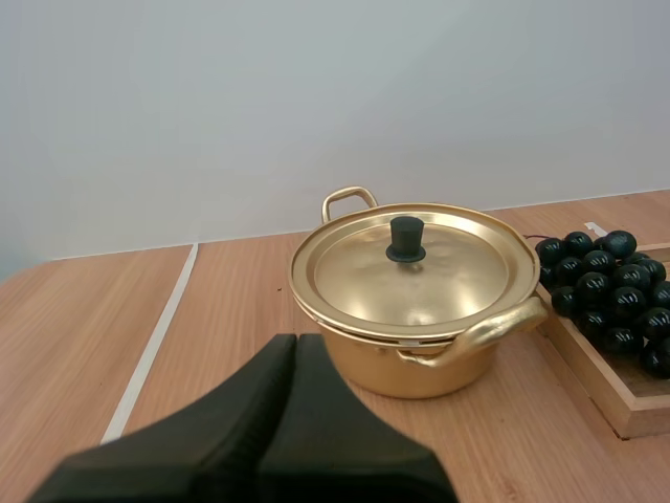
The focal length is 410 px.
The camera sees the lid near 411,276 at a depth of 26.5 centimetres.
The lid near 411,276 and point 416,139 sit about 23.6 centimetres from each other.
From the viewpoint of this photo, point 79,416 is 28.6 centimetres away.
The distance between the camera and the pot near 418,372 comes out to 24.6 centimetres.
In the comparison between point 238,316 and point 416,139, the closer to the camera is point 238,316.
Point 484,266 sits 27.3 centimetres from the camera.
